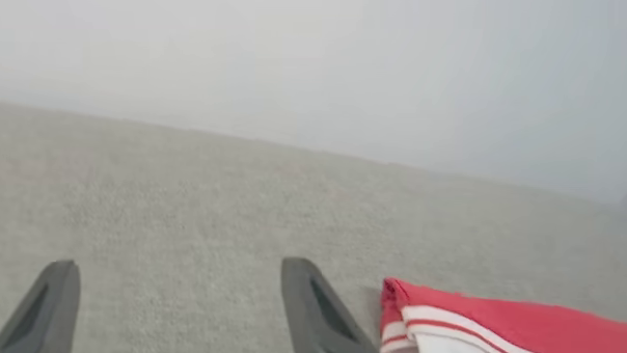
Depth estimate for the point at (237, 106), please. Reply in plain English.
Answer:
Roughly 23.7 inches from the viewpoint.
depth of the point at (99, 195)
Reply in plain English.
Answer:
Approximately 11.2 inches.
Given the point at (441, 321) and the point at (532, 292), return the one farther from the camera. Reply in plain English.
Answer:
The farther one is the point at (532, 292).
